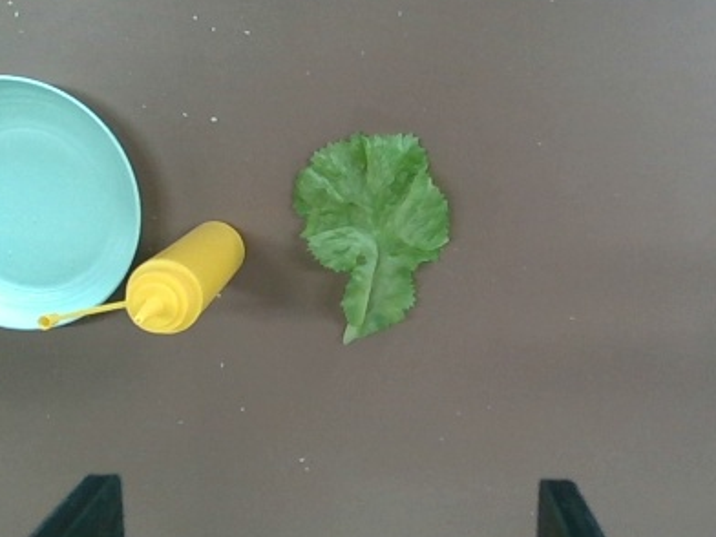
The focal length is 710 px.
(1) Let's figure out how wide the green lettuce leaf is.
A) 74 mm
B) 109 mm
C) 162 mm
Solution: B) 109 mm
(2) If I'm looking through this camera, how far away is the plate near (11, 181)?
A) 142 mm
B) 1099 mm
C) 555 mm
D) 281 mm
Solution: C) 555 mm
